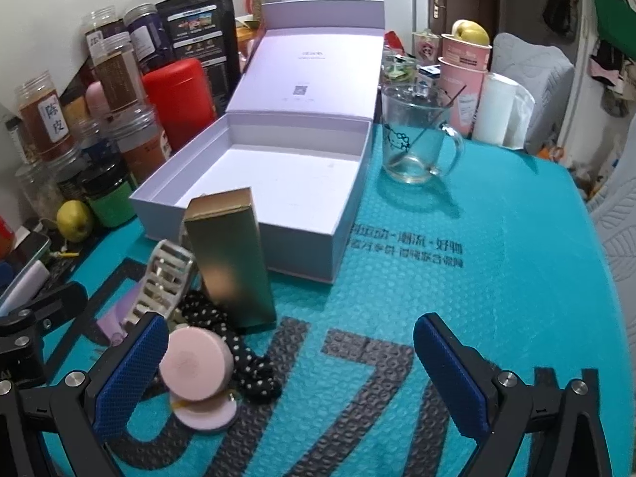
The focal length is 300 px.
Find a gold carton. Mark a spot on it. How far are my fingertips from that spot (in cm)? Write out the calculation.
Where the fingertips would meet: at (293, 308), depth ≈ 12.9 cm
Gold carton: at (223, 230), depth ≈ 18.2 cm
Forward = object depth - fingertip depth = 18.2 - 12.9 = 5.3 cm
Right of the fingertips ≈ -4.3 cm
Down from the fingertips ≈ -3.3 cm
Total distance = sqrt(forward^2 + right^2 + down^2) = sqrt(5.3^2 + (-4.3)^2 + (-3.3)^2) = 7.6 cm
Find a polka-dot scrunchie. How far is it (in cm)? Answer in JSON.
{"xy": [252, 373], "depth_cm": 18.0}
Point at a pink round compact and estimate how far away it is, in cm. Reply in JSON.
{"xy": [196, 366], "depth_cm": 16.9}
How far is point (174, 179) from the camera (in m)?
0.350
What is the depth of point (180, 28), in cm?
40.7
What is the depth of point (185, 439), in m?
0.162
